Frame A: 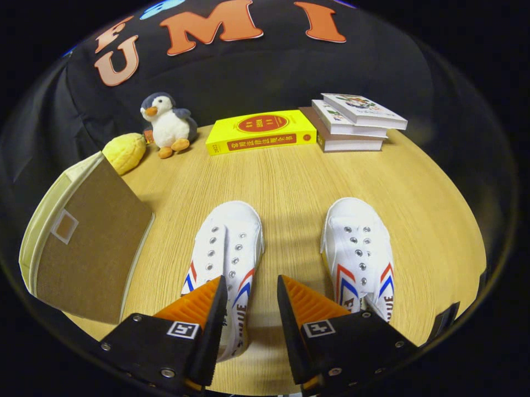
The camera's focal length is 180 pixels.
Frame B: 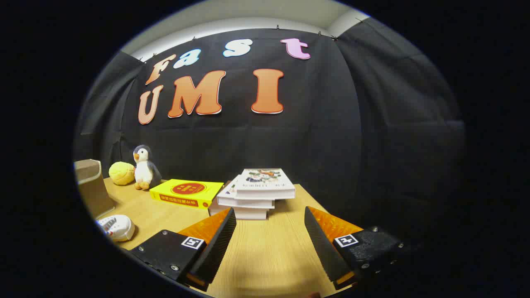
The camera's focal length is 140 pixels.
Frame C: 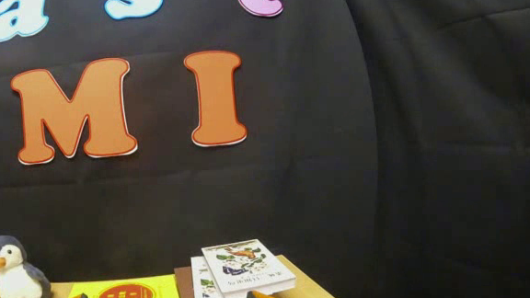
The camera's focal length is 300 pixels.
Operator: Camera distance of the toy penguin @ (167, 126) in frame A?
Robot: Looks like 0.406 m.
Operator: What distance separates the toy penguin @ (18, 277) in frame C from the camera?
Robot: Around 0.434 m.
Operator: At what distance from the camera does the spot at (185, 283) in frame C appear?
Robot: Around 0.608 m.
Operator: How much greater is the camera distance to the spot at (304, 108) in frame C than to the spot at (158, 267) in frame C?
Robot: 0.149 m behind.
